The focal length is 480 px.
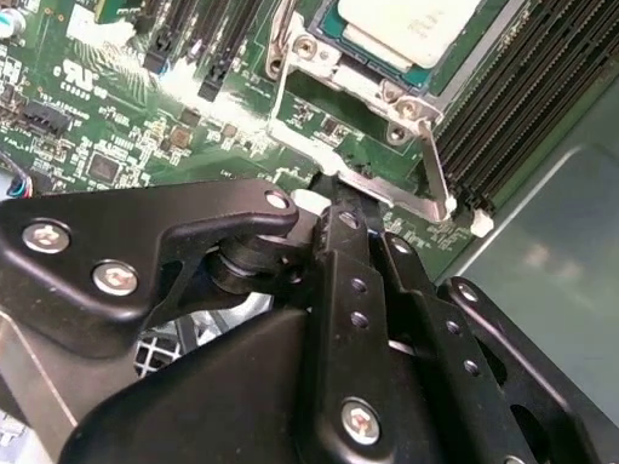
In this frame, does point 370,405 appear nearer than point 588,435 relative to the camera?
Yes

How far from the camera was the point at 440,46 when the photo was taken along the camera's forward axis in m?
0.170

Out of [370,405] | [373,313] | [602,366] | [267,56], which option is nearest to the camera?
[370,405]

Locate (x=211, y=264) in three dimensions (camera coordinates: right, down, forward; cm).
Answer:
(-2.2, 0.7, 10.8)

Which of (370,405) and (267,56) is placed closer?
(370,405)

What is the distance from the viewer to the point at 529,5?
171mm

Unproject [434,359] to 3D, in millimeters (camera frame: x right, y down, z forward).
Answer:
(22, 22, 85)

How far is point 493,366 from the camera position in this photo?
0.349ft

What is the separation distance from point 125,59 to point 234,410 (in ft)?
0.511

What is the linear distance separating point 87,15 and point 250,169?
8.3 centimetres

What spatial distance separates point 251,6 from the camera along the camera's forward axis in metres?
0.167

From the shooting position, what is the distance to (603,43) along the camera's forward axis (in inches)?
7.04

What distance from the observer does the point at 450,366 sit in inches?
3.24

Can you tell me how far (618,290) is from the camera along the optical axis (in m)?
0.154

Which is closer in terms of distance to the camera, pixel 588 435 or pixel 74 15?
pixel 588 435

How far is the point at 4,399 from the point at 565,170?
0.662 ft

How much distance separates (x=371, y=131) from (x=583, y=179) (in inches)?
3.34

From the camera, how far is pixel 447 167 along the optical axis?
20.2cm

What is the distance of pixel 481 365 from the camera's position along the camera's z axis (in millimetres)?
88

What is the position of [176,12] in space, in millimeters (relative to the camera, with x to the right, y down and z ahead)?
(-47, -77, 165)

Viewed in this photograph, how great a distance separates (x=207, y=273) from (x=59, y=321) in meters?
0.044

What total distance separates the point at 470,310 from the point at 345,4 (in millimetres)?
111

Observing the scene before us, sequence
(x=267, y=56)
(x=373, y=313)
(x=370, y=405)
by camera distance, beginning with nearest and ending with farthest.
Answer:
1. (x=370, y=405)
2. (x=373, y=313)
3. (x=267, y=56)
